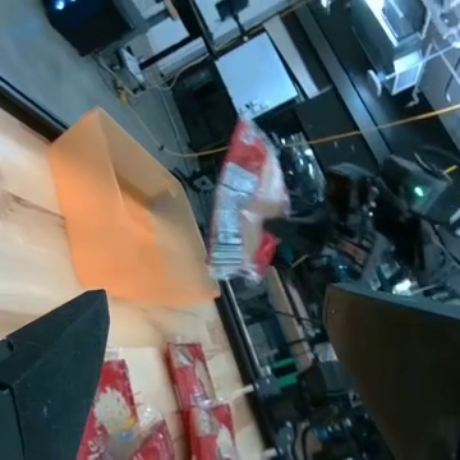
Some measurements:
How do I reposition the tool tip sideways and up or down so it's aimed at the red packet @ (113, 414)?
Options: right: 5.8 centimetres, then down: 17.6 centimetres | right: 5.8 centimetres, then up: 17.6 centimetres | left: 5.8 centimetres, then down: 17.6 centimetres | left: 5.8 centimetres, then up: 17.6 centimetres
left: 5.8 centimetres, then down: 17.6 centimetres
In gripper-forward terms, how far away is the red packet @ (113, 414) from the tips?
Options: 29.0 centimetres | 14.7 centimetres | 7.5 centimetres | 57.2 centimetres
14.7 centimetres
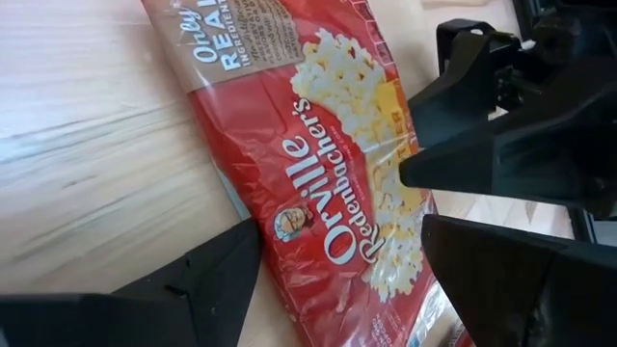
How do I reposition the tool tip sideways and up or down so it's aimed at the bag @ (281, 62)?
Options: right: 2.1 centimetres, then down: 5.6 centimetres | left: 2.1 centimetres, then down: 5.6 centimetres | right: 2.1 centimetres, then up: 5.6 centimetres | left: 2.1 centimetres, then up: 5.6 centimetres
left: 2.1 centimetres, then up: 5.6 centimetres
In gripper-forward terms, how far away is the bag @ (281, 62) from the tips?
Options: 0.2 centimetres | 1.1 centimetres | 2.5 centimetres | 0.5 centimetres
2.5 centimetres
